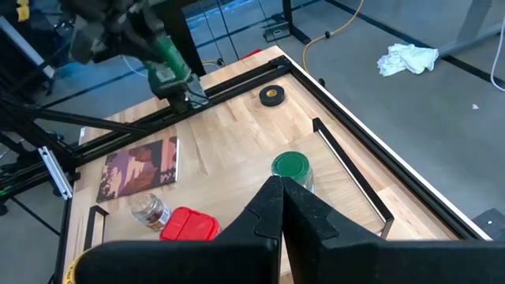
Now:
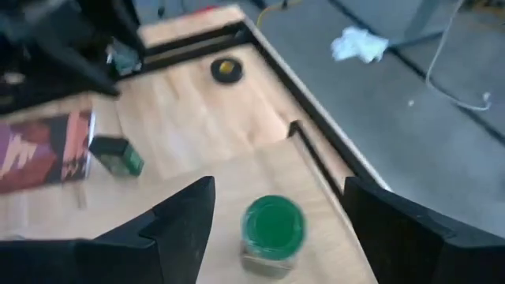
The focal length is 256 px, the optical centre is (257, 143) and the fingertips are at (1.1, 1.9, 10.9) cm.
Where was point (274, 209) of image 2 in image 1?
[291, 157]
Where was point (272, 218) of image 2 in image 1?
[290, 162]
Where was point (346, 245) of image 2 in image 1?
[358, 199]
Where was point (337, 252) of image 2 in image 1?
[351, 203]
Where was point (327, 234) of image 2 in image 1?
[343, 192]
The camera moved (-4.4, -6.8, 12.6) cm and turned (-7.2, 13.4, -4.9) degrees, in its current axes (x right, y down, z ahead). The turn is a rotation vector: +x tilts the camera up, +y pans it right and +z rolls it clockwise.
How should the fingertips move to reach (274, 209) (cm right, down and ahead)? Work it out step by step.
Same point in image 1: (291, 157)
Lens distortion: small
Without the rotation = (291, 157) rotated by (7.2, -13.4, 4.9) degrees = (231, 125)
Shift in y = 125 - 209 = -84 px
Pixels from centre = 125 - 143 = -18 px
Depth = (focal length × move down - pixels from centre × move ahead) / shift = (256 × (-6.8) - (-18) × 12.6) / (-84) = (-1740.8 - (-226.8)) / (-84) = -1514 / (-84) = 18.0 cm
Right of the camera = (x - centre x) × depth / focal length = (274 - 257) × 18.0 / 256 = 1.2 cm
Down from the camera = (y - centre y) × depth / focal length = (209 - 143) × 18.0 / 256 = 4.6 cm
Offset = (right, down, depth) - fingertips = (1.2, 4.6, 18.0) - (1.1, 1.9, 10.9) = (0.1, 2.7, 7.1) cm
Between the fingers? no
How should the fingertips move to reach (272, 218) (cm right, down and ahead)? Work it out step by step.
Same point in image 1: (290, 162)
Lens distortion: small
Without the rotation = (290, 162) rotated by (7.2, -13.4, 4.9) degrees = (229, 130)
Shift in y = 130 - 218 = -88 px
Pixels from centre = 130 - 143 = -13 px
Depth = (focal length × move down - pixels from centre × move ahead) / shift = (256 × (-6.8) - (-13) × 12.6) / (-88) = (-1740.8 - (-163.8)) / (-88) = -1577 / (-88) = 17.9 cm
Right of the camera = (x - centre x) × depth / focal length = (272 - 257) × 17.9 / 256 = 1.0 cm
Down from the camera = (y - centre y) × depth / focal length = (218 - 143) × 17.9 / 256 = 5.2 cm
Offset = (right, down, depth) - fingertips = (1.0, 5.2, 17.9) - (1.1, 1.9, 10.9) = (-0.1, 3.3, 7.0) cm
Between the fingers? no
